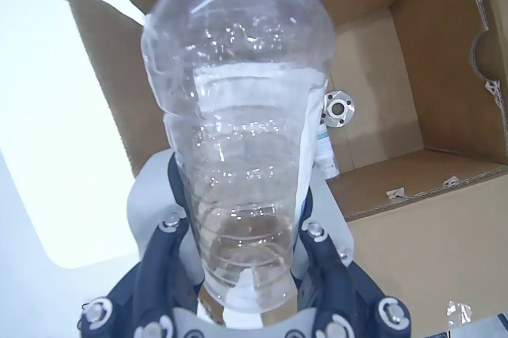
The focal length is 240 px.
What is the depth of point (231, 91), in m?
0.079
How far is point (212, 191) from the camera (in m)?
0.096
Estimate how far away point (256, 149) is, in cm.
9.0
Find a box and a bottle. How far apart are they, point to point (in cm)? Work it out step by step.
Box: at (456, 64), depth ≈ 24.5 cm
Bottle: at (239, 41), depth ≈ 7.3 cm
Offset in the image plane ≈ 24.0 cm
Depth offset = 24.5 - 7.3 = 17.2 cm
Total distance = sqrt(offset in the image plane^2 + depth offset^2) = sqrt(24.0^2 + 17.2^2) = 29.5 cm
